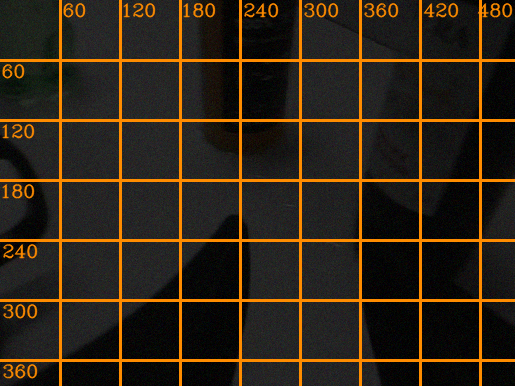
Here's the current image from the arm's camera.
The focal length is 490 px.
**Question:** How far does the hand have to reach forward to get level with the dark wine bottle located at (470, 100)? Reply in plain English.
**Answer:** 5.1 cm ahead.

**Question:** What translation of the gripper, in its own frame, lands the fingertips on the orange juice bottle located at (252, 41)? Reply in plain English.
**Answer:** It's 2.5 cm left, 2.3 cm up and 14.2 cm forward.

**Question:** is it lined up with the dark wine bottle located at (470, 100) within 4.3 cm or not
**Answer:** No

